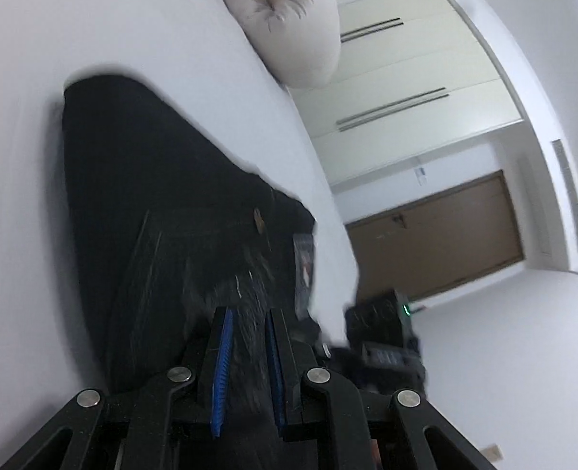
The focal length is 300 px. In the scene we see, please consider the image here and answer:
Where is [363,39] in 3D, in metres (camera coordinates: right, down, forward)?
(0.769, -1.867, 2.362)

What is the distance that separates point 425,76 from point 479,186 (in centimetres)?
144.7

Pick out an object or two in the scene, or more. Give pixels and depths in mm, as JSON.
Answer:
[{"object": "beige padded cushion", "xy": [290, 19], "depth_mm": 902}, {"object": "brown door", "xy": [439, 240], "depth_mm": 3269}]

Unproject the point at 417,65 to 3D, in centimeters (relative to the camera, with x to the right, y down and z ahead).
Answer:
(133.8, -169.1, 244.9)

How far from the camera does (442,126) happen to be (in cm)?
272.5

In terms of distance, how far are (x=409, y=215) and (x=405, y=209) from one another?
0.09 metres

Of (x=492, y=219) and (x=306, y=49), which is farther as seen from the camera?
(x=492, y=219)

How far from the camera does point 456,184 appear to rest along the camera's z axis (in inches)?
123.26

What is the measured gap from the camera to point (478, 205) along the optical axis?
121.49 inches

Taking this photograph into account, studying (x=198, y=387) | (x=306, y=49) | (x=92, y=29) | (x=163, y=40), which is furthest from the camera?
(x=306, y=49)

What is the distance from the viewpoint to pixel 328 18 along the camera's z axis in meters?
0.93

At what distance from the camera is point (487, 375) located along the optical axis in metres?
2.38

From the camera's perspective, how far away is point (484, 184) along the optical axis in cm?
301.6

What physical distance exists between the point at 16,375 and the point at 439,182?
3.70 m

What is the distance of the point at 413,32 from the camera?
2.28 m

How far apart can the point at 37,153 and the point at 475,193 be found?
3.83 meters

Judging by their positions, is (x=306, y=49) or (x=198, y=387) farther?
(x=306, y=49)

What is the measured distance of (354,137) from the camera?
9.528 feet
